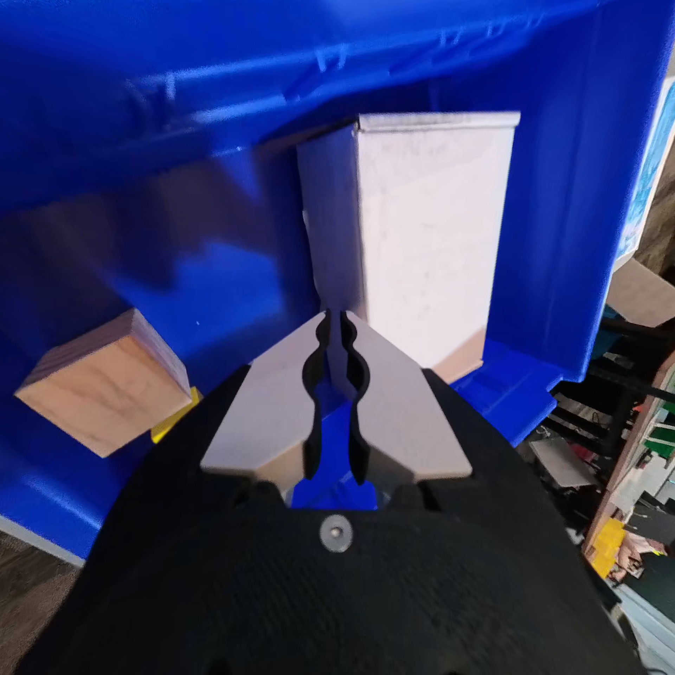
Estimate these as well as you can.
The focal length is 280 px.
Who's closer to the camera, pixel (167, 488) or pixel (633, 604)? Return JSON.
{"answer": "pixel (167, 488)"}

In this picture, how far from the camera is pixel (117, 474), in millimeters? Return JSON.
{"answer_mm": 136}

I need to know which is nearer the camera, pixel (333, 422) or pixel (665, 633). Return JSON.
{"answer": "pixel (333, 422)"}

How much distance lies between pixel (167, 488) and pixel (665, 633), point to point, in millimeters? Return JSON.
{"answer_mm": 7323}

